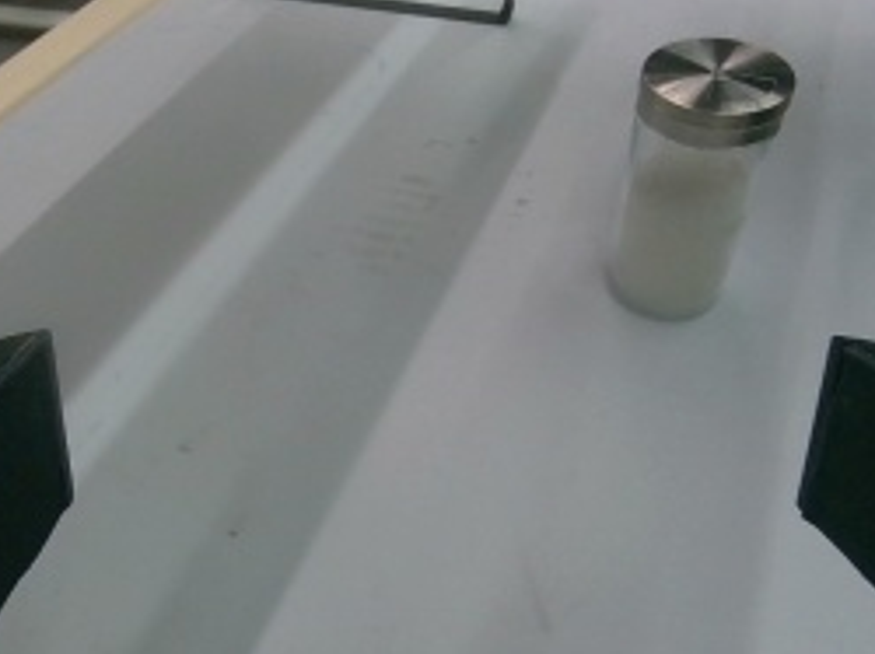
The object referred to as the jar is roughly 3.6 in long.
The span of the jar from edge to edge is 1.5 in.
